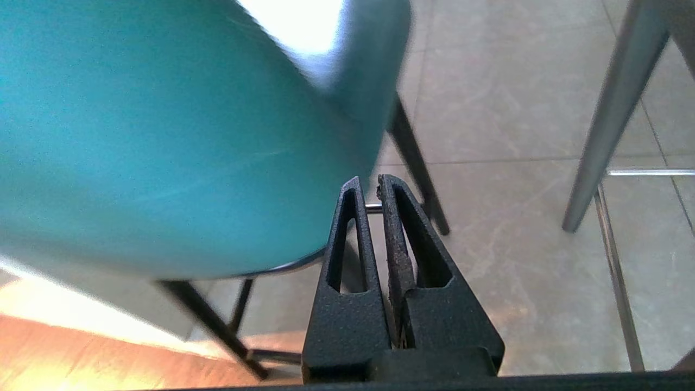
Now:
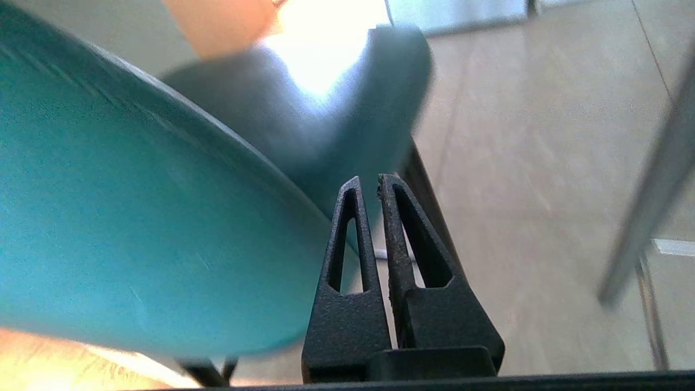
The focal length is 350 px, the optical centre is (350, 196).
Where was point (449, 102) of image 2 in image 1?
[417, 61]
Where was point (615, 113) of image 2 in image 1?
[571, 61]
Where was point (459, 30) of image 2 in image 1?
out of view
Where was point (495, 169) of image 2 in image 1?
[465, 121]
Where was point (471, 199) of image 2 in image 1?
[445, 151]
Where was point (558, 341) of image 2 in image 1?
[531, 267]
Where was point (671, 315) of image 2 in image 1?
[622, 234]
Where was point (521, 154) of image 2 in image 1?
[488, 105]
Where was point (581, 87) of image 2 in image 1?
[540, 38]
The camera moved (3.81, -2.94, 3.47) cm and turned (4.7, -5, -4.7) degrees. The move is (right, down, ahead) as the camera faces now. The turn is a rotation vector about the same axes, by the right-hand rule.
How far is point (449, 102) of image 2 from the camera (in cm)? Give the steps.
Match in image 1: (417, 61)
Lens distortion: small
Without the rotation = (417, 61) rotated by (-4.7, 5, 4.7) degrees = (457, 98)
Parallax in x = 457 − 449 = 8 px, too small to triangulate
Estimated depth ≈ 132.1 cm
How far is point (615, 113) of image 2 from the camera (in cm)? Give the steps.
Match in image 1: (571, 61)
Lens distortion: small
Without the rotation = (571, 61) rotated by (-4.7, 5, 4.7) degrees = (619, 106)
Parallax in y = 106 − 113 = -7 px, too small to triangulate
Estimated depth ≈ 103.3 cm
